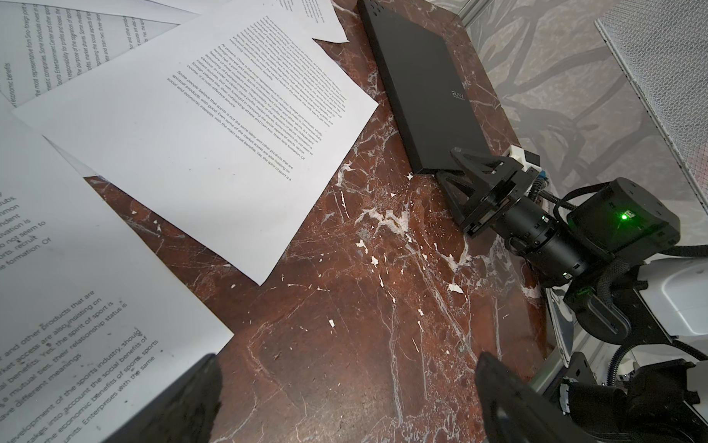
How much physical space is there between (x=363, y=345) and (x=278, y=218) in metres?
0.146

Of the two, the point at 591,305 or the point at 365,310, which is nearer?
the point at 365,310

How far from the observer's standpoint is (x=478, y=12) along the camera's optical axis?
0.680 metres

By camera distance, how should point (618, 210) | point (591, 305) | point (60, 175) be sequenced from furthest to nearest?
point (591, 305) > point (618, 210) > point (60, 175)

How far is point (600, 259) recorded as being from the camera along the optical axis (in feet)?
0.991

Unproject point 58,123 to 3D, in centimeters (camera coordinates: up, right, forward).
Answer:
(6.9, -22.2, 18.7)

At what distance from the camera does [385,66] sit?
0.401m

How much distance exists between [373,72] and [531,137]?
0.466 m

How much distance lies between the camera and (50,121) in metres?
0.186

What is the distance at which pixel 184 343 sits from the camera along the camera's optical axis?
0.616ft

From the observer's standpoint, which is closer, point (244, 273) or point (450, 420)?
point (244, 273)

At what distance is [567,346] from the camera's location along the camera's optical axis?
0.418 meters

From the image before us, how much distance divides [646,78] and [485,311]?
453mm

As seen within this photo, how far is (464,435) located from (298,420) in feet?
0.646

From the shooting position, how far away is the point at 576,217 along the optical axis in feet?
0.986

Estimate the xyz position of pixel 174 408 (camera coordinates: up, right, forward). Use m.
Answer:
(-0.048, -0.049, 0.069)

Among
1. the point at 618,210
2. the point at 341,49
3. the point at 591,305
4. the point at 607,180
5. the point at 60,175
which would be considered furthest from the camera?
the point at 607,180

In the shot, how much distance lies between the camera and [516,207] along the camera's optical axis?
331 millimetres

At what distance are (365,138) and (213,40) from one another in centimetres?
20.2

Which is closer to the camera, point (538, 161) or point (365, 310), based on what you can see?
point (365, 310)

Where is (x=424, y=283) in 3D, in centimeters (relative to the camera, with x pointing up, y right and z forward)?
(-7.3, 8.7, 32.7)

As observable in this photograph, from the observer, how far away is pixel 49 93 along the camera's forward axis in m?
0.190

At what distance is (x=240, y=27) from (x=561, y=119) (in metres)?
0.669
